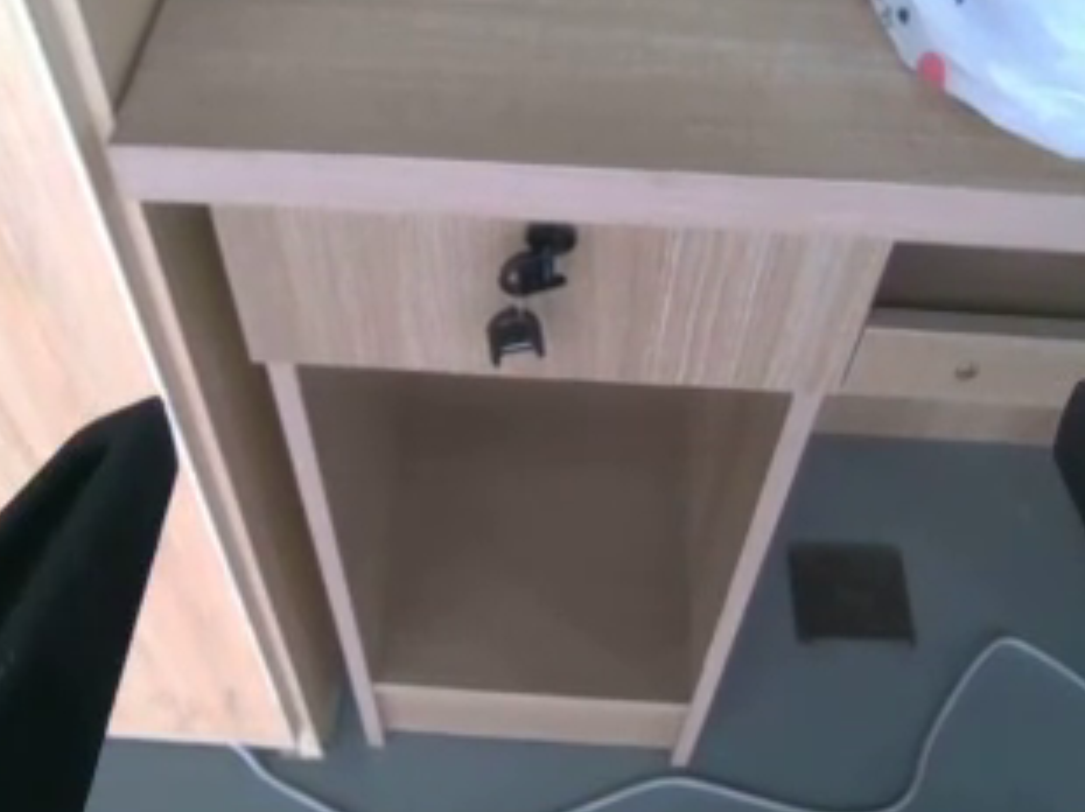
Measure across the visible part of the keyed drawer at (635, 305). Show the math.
Physical span ≈ 27.3 cm
Edges: (232, 284), (861, 317)
Apparent span = √((861 − 232)² + (317 − 284)²) = 630 px
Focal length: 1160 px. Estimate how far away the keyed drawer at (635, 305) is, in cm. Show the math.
Depth = focal length × physical span ÷ apparent span = 1160 × 27.3 ÷ 630 = 50.3 cm
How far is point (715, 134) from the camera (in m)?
0.435
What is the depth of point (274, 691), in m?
0.827
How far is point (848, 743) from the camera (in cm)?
102.5
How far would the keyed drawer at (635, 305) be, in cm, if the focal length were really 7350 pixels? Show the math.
Depth = focal length × physical span ÷ apparent span = 7350 × 27.3 ÷ 630 = 318.5 cm
